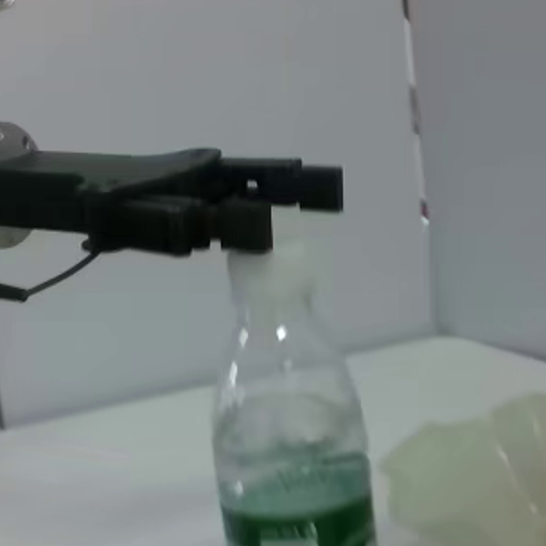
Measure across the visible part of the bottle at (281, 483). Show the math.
Physical size ≈ 5.7 cm
Edge pixels: (220, 491), (370, 473)
Size in the image = sqrt((370 - 220)^2 + (491 - 473)^2) = 151 px
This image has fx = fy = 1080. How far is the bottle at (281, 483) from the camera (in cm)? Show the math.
Distance = focal length * physical size / size in the image = 1080 * 5.7 / 151 = 40.8 cm
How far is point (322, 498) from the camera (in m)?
0.399
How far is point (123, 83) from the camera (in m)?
0.875
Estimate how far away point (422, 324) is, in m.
1.014
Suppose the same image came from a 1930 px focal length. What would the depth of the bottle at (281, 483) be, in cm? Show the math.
Distance = focal length * physical size / size in the image = 1930 * 5.7 / 151 = 72.9 cm
